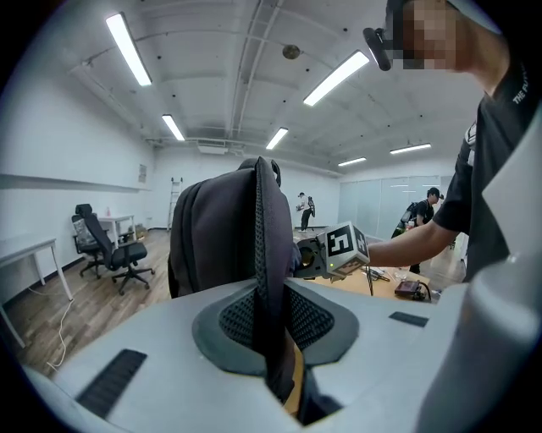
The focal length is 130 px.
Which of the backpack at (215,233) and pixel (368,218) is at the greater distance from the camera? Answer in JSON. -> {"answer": "pixel (368,218)"}
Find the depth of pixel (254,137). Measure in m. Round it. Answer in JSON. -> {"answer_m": 4.2}
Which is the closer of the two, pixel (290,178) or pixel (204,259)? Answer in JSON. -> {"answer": "pixel (204,259)"}
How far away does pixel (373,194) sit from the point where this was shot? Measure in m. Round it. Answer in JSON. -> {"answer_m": 4.4}
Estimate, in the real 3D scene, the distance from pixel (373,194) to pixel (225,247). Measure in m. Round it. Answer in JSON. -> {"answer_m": 6.1}
